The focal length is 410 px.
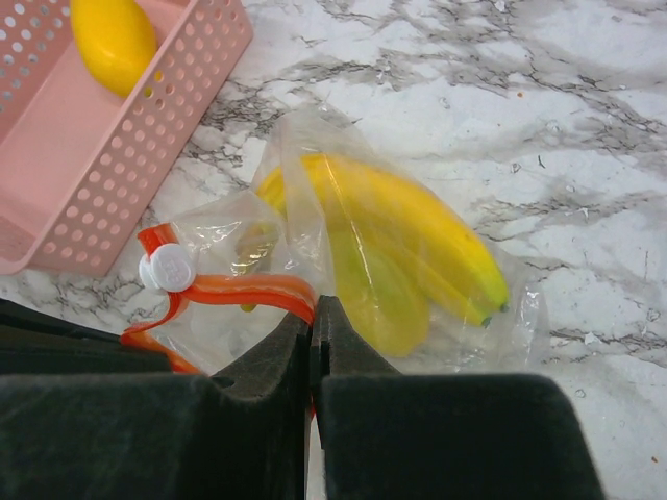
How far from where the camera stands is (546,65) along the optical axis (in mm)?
328

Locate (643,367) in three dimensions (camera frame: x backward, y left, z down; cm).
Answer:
(-26.6, -20.2, 7.6)

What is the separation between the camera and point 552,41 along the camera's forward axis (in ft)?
1.090

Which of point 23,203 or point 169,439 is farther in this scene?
point 23,203

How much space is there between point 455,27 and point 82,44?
12.72 inches

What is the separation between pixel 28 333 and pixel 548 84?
37.6 centimetres

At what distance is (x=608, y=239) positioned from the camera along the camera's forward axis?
0.946ft

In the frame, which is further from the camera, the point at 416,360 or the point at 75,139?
the point at 75,139

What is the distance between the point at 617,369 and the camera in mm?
268

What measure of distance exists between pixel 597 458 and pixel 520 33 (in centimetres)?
32.5

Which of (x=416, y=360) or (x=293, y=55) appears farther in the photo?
(x=293, y=55)

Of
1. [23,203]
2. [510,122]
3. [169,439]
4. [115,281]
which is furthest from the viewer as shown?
[23,203]

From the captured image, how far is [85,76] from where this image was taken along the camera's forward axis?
41.3cm

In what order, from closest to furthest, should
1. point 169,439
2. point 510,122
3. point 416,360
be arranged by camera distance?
point 169,439
point 416,360
point 510,122

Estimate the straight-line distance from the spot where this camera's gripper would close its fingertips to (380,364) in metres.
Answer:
0.067

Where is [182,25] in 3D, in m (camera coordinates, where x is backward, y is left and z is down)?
(-0.300, 0.113, -0.167)

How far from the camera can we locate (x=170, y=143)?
35.0cm

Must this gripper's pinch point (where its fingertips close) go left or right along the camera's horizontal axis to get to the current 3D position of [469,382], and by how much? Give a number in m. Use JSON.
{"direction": "right", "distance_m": 0.018}

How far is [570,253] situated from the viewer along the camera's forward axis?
0.291 metres

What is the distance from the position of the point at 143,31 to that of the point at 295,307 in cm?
35.6

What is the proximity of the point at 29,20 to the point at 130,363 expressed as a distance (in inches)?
15.55

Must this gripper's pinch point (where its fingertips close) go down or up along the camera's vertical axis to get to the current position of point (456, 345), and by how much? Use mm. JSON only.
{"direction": "down", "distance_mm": 48}

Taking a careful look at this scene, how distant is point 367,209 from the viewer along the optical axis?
0.827ft

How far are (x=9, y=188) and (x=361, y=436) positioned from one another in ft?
1.617

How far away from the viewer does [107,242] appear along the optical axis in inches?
13.24

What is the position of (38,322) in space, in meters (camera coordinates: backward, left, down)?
(-0.181, 0.133, 0.031)

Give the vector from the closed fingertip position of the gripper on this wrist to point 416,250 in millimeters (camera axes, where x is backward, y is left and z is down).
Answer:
(-103, -57, -19)
